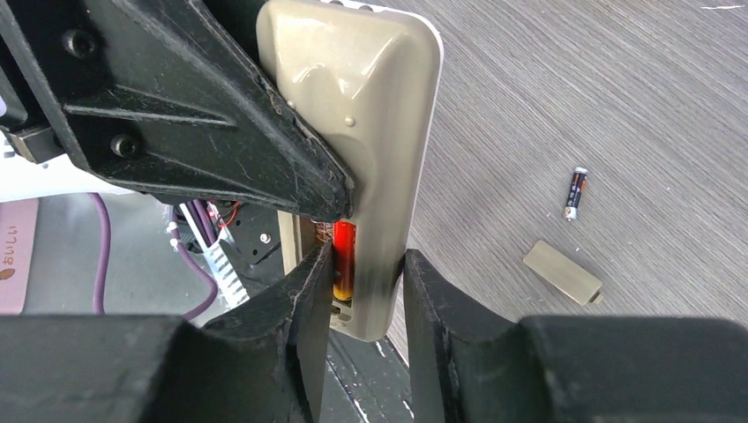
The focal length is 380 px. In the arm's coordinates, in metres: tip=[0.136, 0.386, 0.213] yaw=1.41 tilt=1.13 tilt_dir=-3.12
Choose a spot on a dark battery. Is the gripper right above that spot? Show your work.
Dark battery: at (580, 172)
Going straight down, the gripper lands at: (368, 255)
Offset right in the picture ≈ 0.104 m
Offset up in the picture ≈ 0.080 m
Picture right, in the arm's axes = (cos(yaw), sin(yaw)) = (cos(1.41), sin(1.41)) = (0.160, 0.987)
Picture up, in the arm's axes = (-sin(yaw), cos(yaw)) = (-0.987, 0.160)
Move = offset right * picture right + offset up * picture up = 0.104 * (0.160, 0.987) + 0.080 * (-0.987, 0.160) = (-0.062, 0.115) m
Goal = tip + move = (0.136, 0.386) + (-0.062, 0.115) = (0.074, 0.501) m
Distance to move = sqrt((-0.062)^2 + 0.115^2) = 0.131 m
Lined up (within 0.02 m)? 0.131 >= 0.02, so no
